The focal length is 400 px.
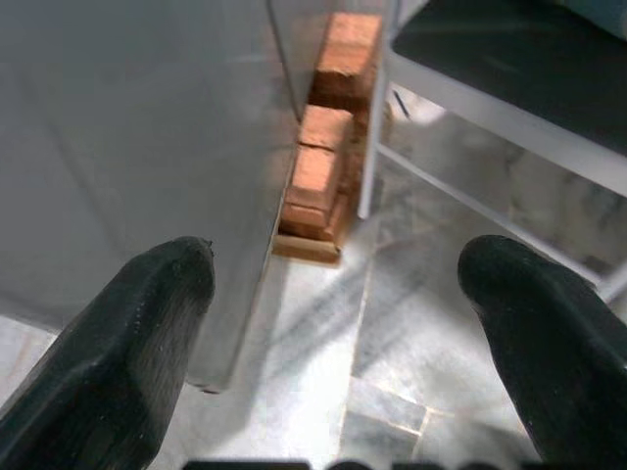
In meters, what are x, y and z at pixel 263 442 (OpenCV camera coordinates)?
(-0.089, 0.343, 0.664)

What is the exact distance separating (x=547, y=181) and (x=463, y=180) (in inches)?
6.54

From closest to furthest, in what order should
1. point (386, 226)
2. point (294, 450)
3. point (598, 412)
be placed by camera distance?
1. point (598, 412)
2. point (294, 450)
3. point (386, 226)

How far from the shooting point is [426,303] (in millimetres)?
727

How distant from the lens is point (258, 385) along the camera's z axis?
708 mm

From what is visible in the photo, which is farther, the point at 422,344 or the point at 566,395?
the point at 422,344

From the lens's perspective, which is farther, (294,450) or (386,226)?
(386,226)

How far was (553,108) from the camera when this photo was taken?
15.70 inches

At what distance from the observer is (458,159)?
852mm

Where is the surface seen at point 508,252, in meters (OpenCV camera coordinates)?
(0.041, 0.003, 0.085)

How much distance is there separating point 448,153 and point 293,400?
23.24 inches

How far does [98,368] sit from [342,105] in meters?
0.87

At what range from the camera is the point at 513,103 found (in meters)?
0.41

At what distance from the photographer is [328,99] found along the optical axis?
853 millimetres

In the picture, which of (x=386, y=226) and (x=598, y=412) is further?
(x=386, y=226)

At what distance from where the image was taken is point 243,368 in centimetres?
72.7

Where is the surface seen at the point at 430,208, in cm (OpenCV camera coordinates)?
(23.2, -5.7, 81.3)

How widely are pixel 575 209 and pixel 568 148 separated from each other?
46.8cm

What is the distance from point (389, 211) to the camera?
822 mm

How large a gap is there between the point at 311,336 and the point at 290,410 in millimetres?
130

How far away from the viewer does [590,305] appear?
0.07 metres

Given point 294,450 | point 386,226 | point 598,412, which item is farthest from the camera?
point 386,226

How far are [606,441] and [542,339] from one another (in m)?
0.02
